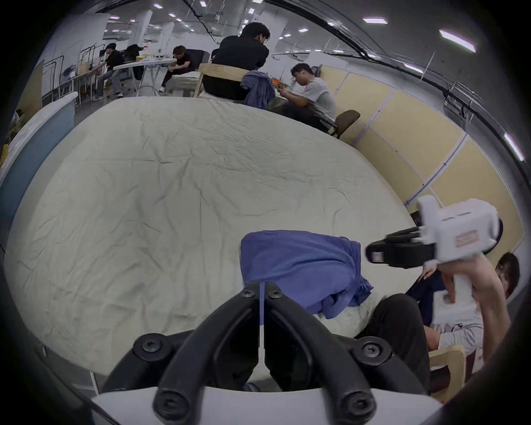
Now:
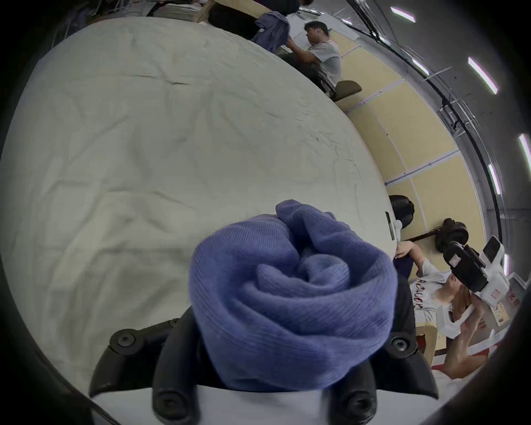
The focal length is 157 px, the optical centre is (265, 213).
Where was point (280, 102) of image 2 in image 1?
[244, 157]
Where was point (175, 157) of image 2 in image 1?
[154, 206]
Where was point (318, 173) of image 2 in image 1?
[269, 206]
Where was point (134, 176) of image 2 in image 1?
[135, 215]
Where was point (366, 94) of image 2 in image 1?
[366, 118]
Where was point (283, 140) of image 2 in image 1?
[234, 187]
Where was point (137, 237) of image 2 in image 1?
[131, 240]
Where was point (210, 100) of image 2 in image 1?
[182, 170]
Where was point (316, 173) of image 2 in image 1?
[266, 206]
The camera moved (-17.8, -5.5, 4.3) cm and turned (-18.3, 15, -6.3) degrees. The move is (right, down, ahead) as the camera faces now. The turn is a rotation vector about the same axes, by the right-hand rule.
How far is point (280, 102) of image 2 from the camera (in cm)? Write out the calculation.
Same point in image 1: (244, 157)
Lens distortion: too large to triangulate
Depth by eye ≈ 30.7 cm
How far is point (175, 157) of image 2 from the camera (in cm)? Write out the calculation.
Same point in image 1: (154, 206)
Lens distortion: too large to triangulate
Depth by eye ≈ 13.0 cm
